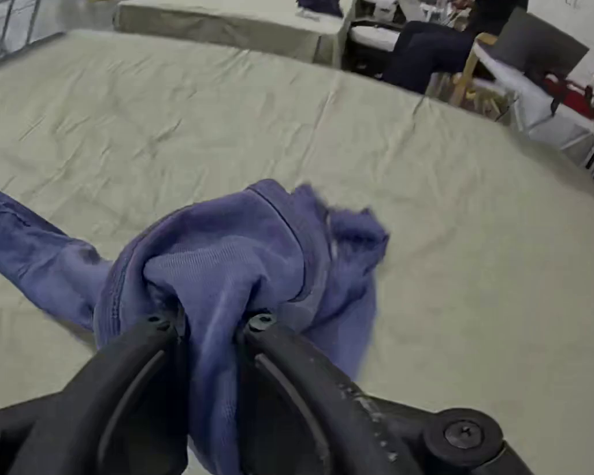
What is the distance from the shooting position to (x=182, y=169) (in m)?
0.492

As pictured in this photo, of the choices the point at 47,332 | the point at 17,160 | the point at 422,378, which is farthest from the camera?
the point at 17,160

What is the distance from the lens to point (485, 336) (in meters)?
0.411

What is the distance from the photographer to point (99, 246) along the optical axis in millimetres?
372

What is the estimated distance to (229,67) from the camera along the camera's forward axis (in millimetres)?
767

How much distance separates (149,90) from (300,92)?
363mm

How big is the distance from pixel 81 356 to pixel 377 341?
12.93 inches

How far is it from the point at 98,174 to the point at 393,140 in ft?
1.910

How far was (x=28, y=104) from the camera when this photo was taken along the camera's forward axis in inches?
20.04

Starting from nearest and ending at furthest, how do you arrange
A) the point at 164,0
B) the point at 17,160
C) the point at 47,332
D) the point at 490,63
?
the point at 47,332, the point at 17,160, the point at 490,63, the point at 164,0

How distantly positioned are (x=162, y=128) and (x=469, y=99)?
4.435 feet

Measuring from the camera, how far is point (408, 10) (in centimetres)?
178.2

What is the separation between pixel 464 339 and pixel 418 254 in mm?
144

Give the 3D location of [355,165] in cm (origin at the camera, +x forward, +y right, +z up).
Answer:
(58.9, 10.9, 12.6)

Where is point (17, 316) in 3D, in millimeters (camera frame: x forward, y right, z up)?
(283, -310, -115)

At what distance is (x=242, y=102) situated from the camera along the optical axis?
2.168 ft

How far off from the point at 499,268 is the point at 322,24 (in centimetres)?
128.5

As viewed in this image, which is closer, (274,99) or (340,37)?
(274,99)

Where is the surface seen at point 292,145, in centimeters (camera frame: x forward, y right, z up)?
(58.9, -0.7, 16.8)

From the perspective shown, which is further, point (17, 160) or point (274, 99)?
point (274, 99)

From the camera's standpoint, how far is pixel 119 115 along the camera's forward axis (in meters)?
0.548

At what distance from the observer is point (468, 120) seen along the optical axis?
2.742 feet
